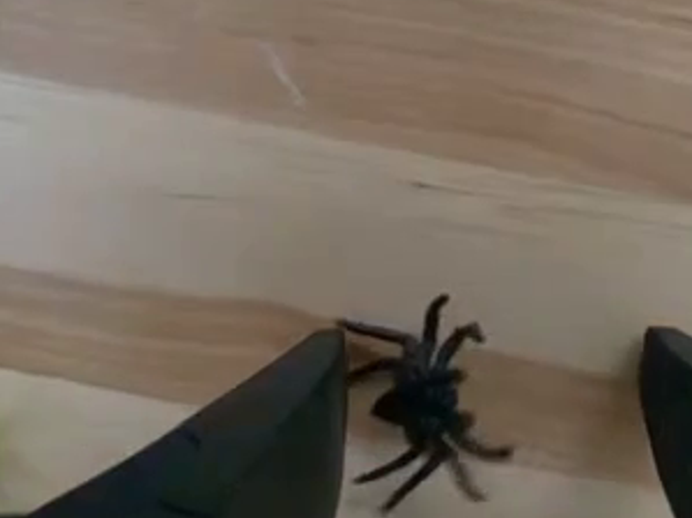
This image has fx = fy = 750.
[INFO] distance camera to the spot at (591, 359): 109 millimeters
[INFO] distance from camera to the spot at (89, 373): 120 millimeters
[INFO] camera-to-spot at (679, 12) distance: 97 millimeters
[INFO] estimated depth of the spot at (214, 206): 112 millimeters
[INFO] d(the spot at (383, 445), the spot at (549, 21)): 67 millimeters
[INFO] the black spider at (422, 398) camera distance: 113 millimeters
[INFO] the spot at (165, 186) range from camera: 112 millimeters
